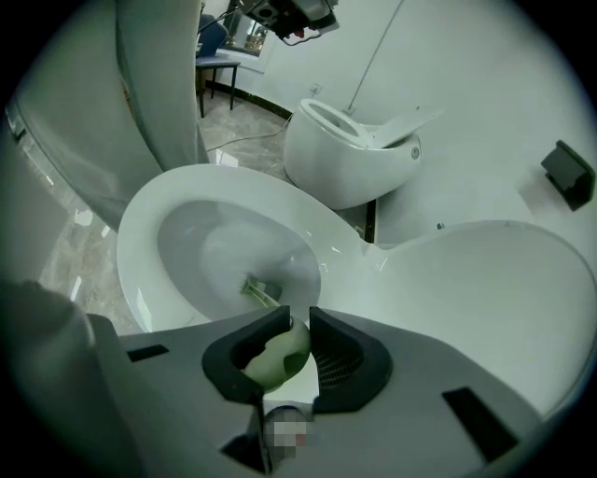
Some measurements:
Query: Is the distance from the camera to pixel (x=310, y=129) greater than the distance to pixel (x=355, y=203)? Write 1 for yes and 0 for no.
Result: 0
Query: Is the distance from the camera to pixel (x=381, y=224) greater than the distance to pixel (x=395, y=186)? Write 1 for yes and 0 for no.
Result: 1
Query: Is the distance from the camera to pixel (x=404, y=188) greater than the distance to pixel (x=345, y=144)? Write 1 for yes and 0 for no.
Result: 1
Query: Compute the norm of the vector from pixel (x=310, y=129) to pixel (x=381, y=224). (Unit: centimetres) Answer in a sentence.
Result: Taking depth into account, pixel (x=310, y=129) and pixel (x=381, y=224) are 71.3 cm apart.
